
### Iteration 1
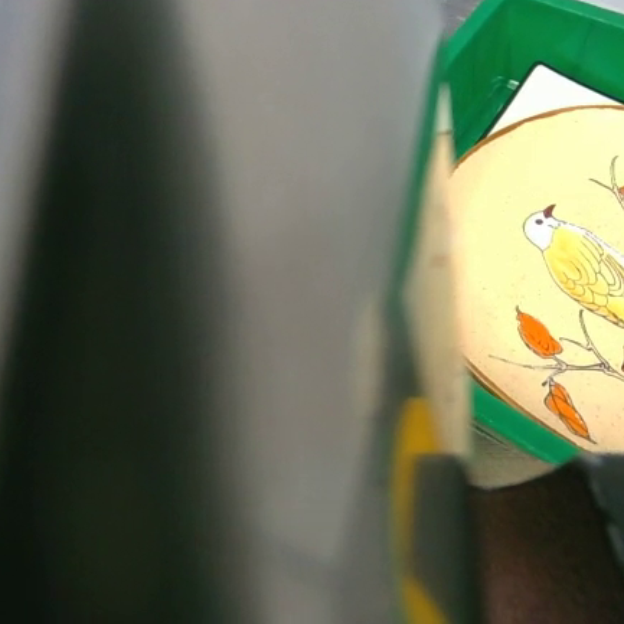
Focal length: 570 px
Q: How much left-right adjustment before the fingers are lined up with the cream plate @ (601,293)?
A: 15.4 centimeters right
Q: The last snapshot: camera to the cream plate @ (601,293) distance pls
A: approx. 27.8 centimeters

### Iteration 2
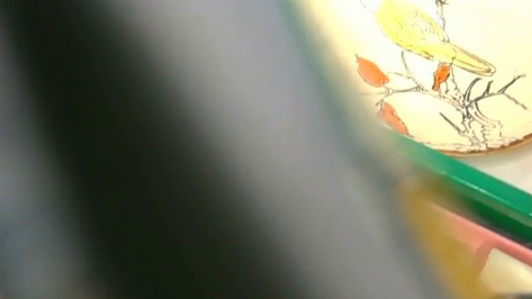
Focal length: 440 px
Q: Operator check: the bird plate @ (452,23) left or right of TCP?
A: right

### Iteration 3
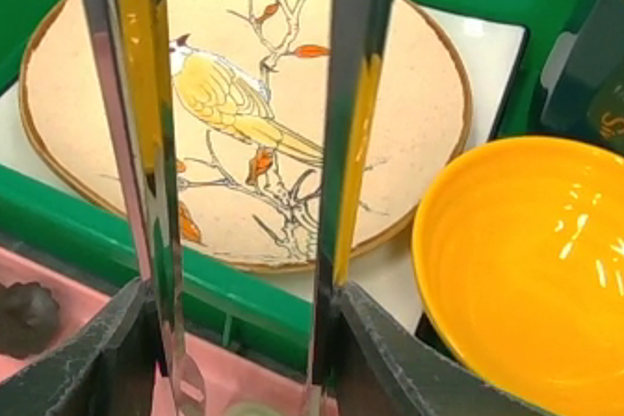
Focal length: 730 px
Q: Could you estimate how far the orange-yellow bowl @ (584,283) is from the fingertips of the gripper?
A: approx. 19.3 centimeters
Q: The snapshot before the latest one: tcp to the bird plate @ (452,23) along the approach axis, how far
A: approx. 18.1 centimeters
